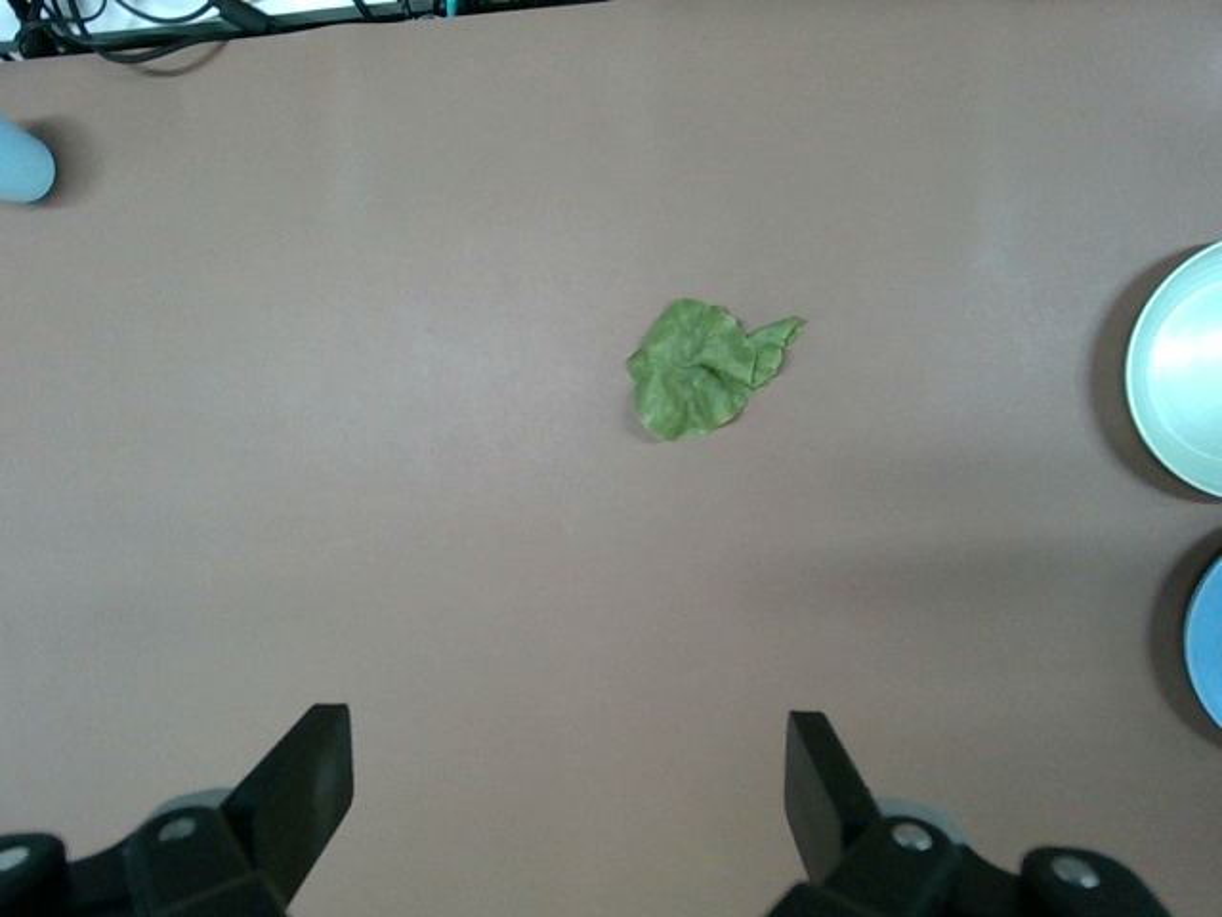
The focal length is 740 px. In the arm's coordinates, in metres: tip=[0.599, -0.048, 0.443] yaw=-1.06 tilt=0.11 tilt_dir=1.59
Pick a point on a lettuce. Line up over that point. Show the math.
Lettuce: pixel (705, 369)
Where the gripper would land: (660, 524)
Offset right in the picture ≈ 0.039 m
Offset up in the picture ≈ 0.123 m
Picture right, in the arm's axes = (cos(yaw), sin(yaw)) = (cos(-1.06), sin(-1.06)) = (0.489, -0.872)
Picture up, in the arm's axes = (-sin(yaw), cos(yaw)) = (0.872, 0.489)
Move = offset right × picture right + offset up × picture up = 0.039 × (0.489, -0.872) + 0.123 × (0.872, 0.489) = (0.126, 0.026) m
New position = tip + move = (0.599, -0.048) + (0.126, 0.026) = (0.725, -0.022) m
Length of the move = √(0.126² + 0.026²) = 0.129 m
Already lined up (within 0.02 m)? 0.129 ≥ 0.02, so no
